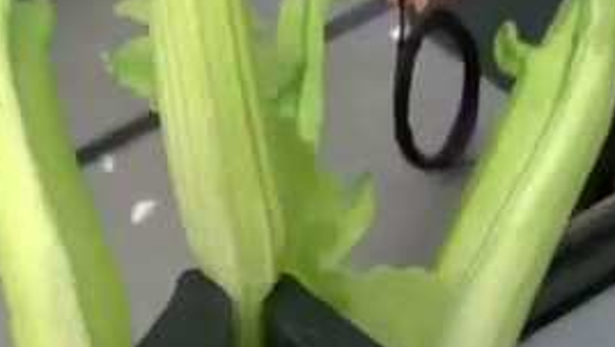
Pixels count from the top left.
Query: what is distance between pixel [368, 102] and pixel [430, 191]
[meters]
Result: about 0.27 m
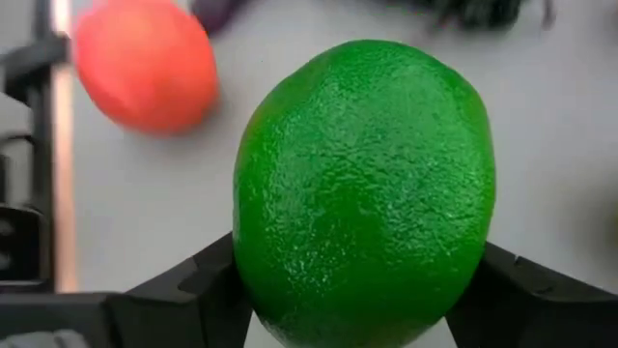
Query: what is distance between pixel [488, 104] and pixel [421, 223]
[meters]
Result: about 0.14 m
